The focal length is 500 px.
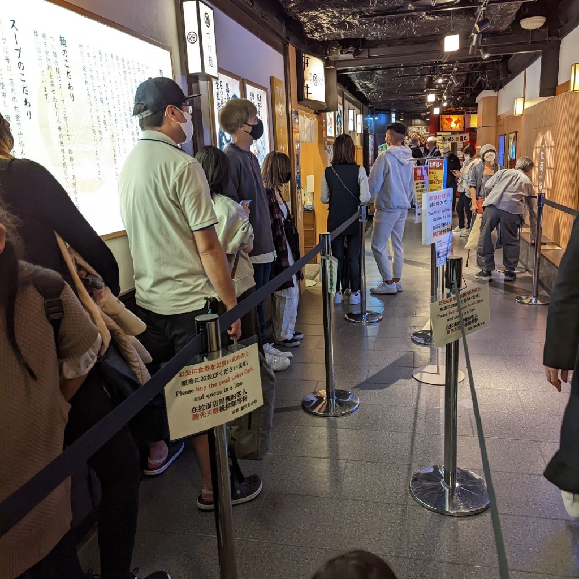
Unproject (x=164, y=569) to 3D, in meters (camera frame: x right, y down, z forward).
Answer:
(-0.47, 1.04, 1.88)

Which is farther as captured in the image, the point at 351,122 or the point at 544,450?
the point at 351,122

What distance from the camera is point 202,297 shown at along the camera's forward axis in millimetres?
2076

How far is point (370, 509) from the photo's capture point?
7.04ft

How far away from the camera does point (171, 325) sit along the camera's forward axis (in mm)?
2115

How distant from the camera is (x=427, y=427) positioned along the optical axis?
2777 mm

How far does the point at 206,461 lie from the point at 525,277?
5.26m

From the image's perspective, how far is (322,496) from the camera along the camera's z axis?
7.37 ft

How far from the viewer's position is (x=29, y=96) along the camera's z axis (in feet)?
6.33

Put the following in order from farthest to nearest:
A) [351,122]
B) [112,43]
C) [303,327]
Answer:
[351,122]
[303,327]
[112,43]

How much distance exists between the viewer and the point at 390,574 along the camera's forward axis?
0.81m

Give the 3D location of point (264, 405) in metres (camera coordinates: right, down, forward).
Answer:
(-0.10, 0.48, 2.08)

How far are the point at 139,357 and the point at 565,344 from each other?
4.85 ft

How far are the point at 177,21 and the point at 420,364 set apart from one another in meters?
2.81

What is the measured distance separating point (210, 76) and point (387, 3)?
9.44ft

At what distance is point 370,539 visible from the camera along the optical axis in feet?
6.47

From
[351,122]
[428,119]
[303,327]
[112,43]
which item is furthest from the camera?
[428,119]

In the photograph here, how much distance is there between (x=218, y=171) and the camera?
2646 millimetres

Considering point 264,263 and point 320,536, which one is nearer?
point 320,536

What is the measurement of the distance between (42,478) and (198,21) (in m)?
2.96

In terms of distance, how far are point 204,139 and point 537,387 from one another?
2.75 metres

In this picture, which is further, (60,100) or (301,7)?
(301,7)

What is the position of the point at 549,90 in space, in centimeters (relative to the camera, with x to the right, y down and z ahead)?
(393, -300, 761)
